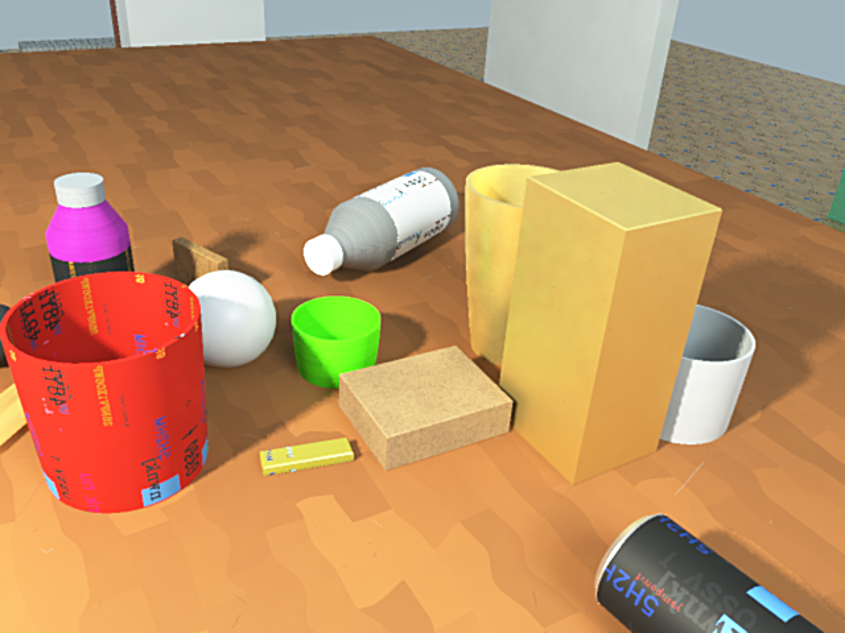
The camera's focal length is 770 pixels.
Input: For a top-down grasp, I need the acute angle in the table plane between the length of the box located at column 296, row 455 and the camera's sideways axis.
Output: 18°
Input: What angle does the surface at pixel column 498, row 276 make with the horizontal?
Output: 83°
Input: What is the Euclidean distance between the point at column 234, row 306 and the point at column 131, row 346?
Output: 7 cm
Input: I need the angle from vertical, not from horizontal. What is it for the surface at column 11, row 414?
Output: 90°
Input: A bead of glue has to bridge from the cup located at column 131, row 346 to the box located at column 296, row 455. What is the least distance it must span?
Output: 3 cm
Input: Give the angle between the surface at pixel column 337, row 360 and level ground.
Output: 87°
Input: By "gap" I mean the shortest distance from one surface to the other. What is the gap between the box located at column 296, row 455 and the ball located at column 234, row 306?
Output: 8 cm
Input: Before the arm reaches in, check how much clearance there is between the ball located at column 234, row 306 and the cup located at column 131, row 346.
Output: 3 cm
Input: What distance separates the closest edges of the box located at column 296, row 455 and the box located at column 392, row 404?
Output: 1 cm
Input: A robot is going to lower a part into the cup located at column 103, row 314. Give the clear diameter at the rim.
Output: 9 cm
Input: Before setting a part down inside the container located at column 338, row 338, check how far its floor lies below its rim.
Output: 4 cm
